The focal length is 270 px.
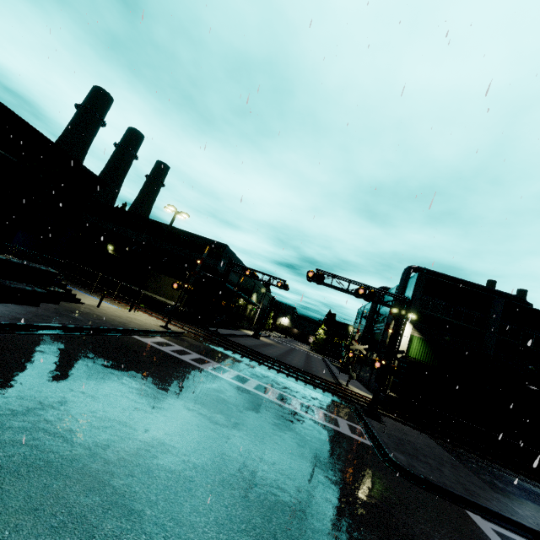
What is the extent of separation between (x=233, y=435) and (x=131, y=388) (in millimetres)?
3824

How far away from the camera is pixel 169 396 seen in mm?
9750

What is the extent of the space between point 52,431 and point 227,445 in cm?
439

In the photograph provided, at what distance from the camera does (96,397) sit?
776 cm

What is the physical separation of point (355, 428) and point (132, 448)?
13.2 meters

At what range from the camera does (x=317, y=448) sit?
407 inches

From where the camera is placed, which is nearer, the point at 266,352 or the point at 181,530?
the point at 181,530

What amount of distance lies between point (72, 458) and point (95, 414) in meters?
1.84

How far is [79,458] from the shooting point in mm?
5277

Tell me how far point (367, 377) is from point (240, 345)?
66.8ft

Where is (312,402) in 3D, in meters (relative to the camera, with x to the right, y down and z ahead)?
(2.75, 8.57, 17.41)

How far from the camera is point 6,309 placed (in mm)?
11492

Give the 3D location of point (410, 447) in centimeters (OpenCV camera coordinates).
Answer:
(765, 967, 1470)

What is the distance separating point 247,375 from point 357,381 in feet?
95.7

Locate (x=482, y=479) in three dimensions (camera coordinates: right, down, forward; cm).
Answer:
(1237, 1222, 1574)

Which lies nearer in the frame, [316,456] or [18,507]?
[18,507]

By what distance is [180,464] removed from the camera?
627 cm

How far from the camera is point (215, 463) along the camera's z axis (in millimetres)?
6836

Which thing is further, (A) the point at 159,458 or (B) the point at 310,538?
(A) the point at 159,458

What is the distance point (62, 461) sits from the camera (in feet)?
16.6

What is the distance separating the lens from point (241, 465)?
721 cm

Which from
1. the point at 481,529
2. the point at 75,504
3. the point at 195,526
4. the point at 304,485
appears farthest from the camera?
the point at 481,529

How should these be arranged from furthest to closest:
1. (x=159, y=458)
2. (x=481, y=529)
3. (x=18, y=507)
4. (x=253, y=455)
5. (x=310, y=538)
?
(x=481, y=529) → (x=253, y=455) → (x=159, y=458) → (x=310, y=538) → (x=18, y=507)
